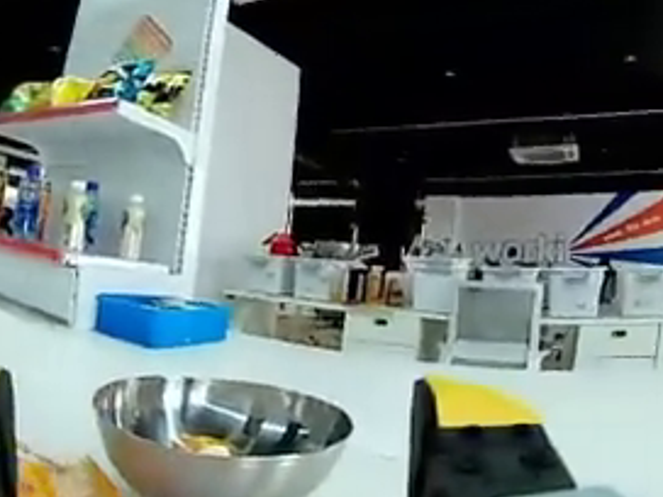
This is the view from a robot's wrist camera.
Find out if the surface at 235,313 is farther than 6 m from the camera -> nope
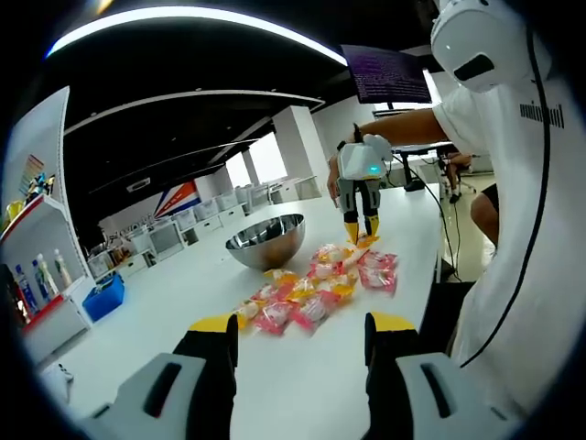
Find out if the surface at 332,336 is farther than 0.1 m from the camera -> yep
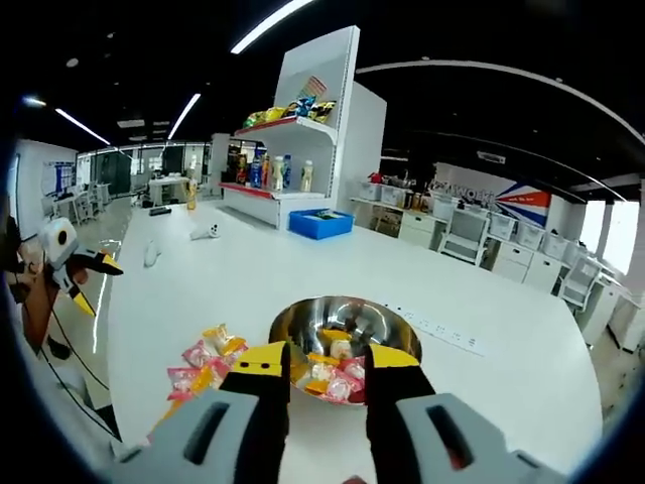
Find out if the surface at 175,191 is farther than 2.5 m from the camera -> yep
